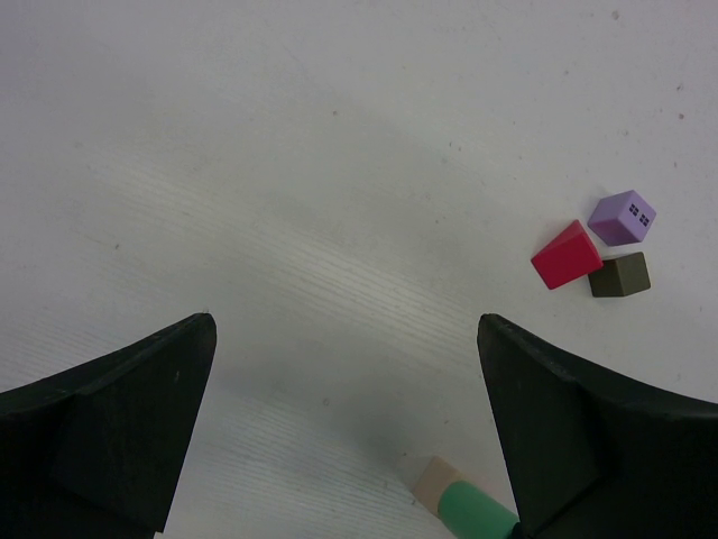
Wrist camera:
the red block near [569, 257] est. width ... 4.2 cm.
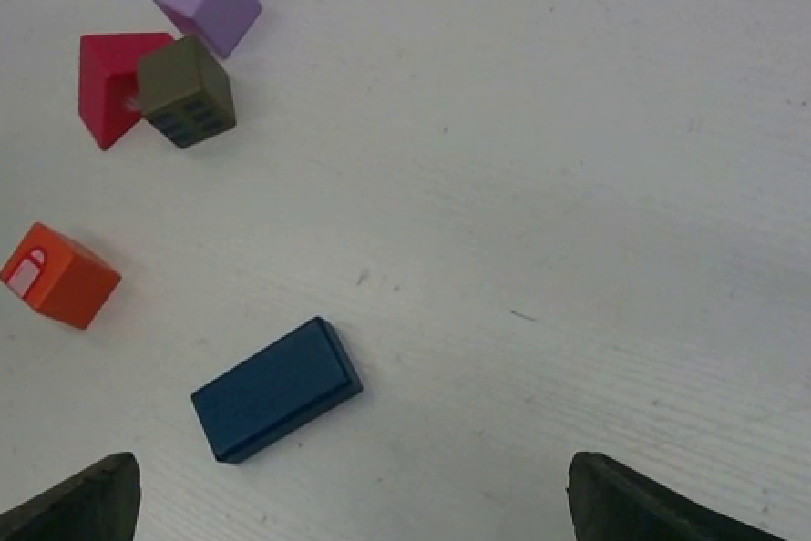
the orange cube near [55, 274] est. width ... 4.0 cm.
